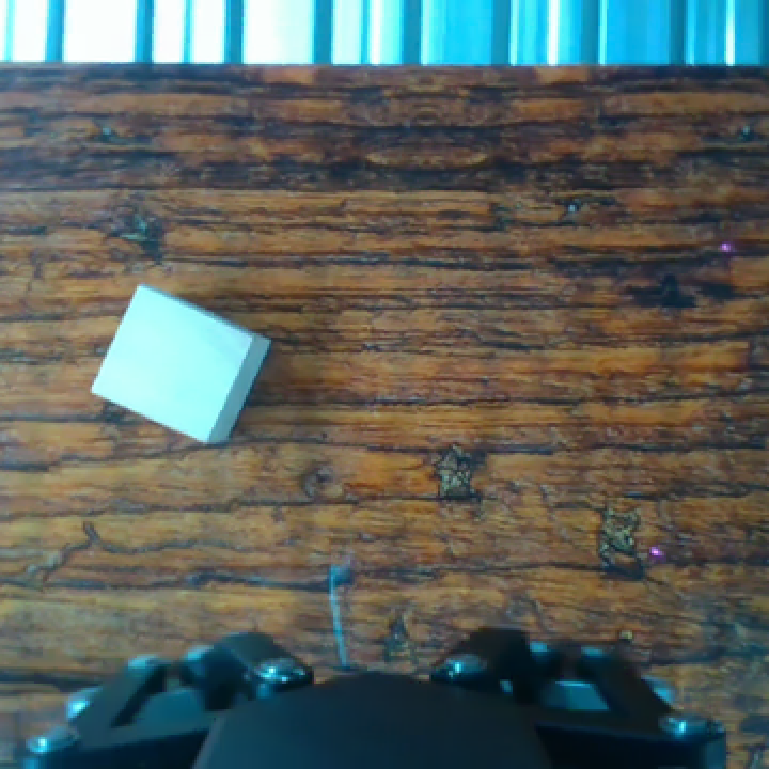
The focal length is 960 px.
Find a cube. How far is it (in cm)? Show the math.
Location: (182, 359)
Endpoints: (155, 422), (205, 313)
Span in the image = sqrt((205 - 155)**2 + (422 - 313)**2) = 120 px
True span ~ 4.7 cm
Depth = focal length * true span / span in the image = 960 * 4.7 / 120 = 37.6 cm
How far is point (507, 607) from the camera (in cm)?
42.5
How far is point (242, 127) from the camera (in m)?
0.432
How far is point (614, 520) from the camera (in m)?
0.426
